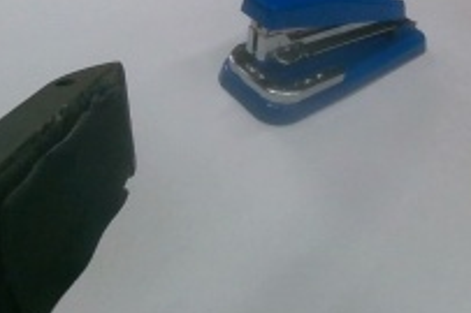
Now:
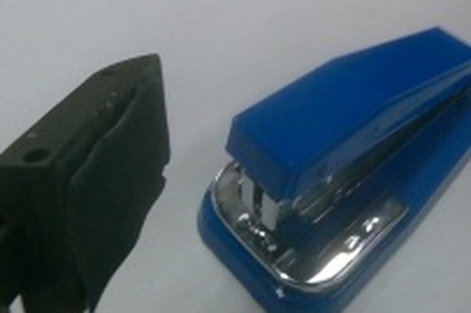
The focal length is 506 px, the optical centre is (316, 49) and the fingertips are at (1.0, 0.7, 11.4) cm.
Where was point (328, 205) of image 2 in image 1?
[295, 56]
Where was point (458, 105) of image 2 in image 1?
[388, 35]
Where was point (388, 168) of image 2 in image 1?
[336, 52]
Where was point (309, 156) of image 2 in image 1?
[282, 7]
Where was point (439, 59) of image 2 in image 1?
out of view
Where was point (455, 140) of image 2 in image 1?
[385, 54]
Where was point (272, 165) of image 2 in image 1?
[263, 8]
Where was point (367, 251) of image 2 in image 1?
[317, 91]
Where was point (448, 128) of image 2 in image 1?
[381, 47]
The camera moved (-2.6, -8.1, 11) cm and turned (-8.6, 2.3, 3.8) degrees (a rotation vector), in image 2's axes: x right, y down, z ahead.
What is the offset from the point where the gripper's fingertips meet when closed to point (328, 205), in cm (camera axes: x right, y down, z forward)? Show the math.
In image 1: (295, 56)
Lens distortion: small
With the camera's turn undone = (295, 56) rotated by (8.6, -2.3, -3.8) degrees = (272, -18)
Disparity in y = -18 - 205 = -223 px
Pixels from centre = -18 - 49 = -67 px
Depth = (focal length * move down - pixels from centre * move ahead) / disparity = (506 * (-8.1) - (-67) * 11) / (-223) = (-4098.6 - (-737)) / (-223) = -3361.6 / (-223) = 15.1 cm
Right of the camera = (x - centre x) * depth / focal length = (328 - 316) * 15.1 / 506 = 0.4 cm
Down from the camera = (y - centre y) * depth / focal length = (205 - 49) * 15.1 / 506 = 4.7 cm
From the fingertips = (right, down, depth) - fingertips = (0.4, 4.7, 15.1) - (1.0, 0.7, 11.4) = (-0.6, 4.0, 3.7) cm
Would closing now pinch that exact spot? no
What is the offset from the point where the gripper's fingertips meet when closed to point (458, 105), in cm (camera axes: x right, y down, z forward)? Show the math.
In image 1: (388, 35)
Lens distortion: small
With the camera's turn undone = (388, 35) rotated by (8.6, -2.3, -3.8) degrees = (365, -46)
Disparity in y = -46 - 105 = -151 px
Pixels from centre = -46 - 49 = -95 px
Depth = (focal length * move down - pixels from centre * move ahead) / disparity = (506 * (-8.1) - (-95) * 11) / (-151) = (-4098.6 - (-1045)) / (-151) = -3053.6 / (-151) = 20.2 cm
Right of the camera = (x - centre x) * depth / focal length = (458 - 316) * 20.2 / 506 = 5.7 cm
Down from the camera = (y - centre y) * depth / focal length = (105 - 49) * 20.2 / 506 = 2.2 cm
From the fingertips = (right, down, depth) - fingertips = (5.7, 2.2, 20.2) - (1.0, 0.7, 11.4) = (4.7, 1.5, 8.8) cm
Would closing now pinch that exact spot? no
